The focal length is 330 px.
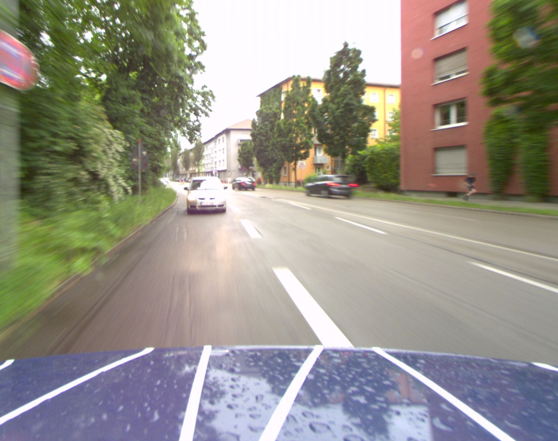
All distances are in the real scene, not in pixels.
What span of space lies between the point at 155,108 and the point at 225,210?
11367mm

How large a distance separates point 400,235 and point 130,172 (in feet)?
42.9

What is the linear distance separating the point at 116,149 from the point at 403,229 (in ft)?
32.4

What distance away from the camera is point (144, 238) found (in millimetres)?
8684

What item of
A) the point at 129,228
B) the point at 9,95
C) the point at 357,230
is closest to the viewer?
the point at 9,95

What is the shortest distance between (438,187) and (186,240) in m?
18.2

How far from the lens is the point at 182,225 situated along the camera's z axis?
10.9 meters

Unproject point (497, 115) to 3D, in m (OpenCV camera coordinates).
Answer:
(10.57, -5.40, 18.83)

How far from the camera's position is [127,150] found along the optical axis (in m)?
14.7

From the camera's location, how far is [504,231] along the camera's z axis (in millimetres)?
10740

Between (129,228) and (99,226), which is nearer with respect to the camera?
(99,226)

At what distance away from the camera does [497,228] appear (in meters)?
11.2

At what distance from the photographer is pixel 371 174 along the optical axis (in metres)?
27.6

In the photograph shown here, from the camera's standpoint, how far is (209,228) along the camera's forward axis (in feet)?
34.1

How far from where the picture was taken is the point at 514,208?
54.4 feet

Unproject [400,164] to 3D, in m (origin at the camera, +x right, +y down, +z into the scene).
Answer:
(7.82, -3.93, 24.39)

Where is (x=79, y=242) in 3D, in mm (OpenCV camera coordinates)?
(-4022, 474, 6050)

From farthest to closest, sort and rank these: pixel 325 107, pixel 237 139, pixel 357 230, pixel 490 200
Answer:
pixel 237 139 > pixel 325 107 > pixel 490 200 > pixel 357 230

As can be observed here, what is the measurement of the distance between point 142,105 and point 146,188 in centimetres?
521

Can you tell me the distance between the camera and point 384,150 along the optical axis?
25.9m

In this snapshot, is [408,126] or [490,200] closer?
[490,200]

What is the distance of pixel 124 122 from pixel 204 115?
871 cm

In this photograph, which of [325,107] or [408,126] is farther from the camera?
[325,107]
